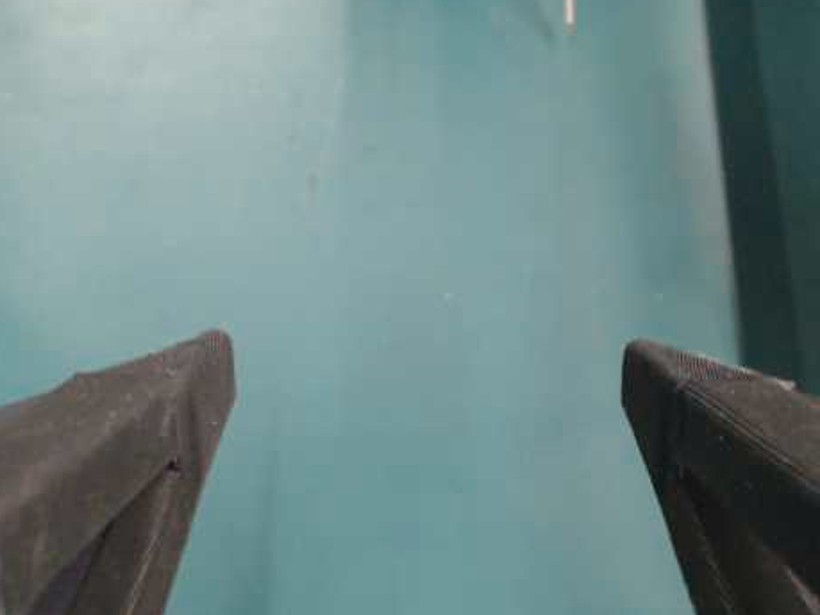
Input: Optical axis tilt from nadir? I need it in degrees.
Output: 27 degrees
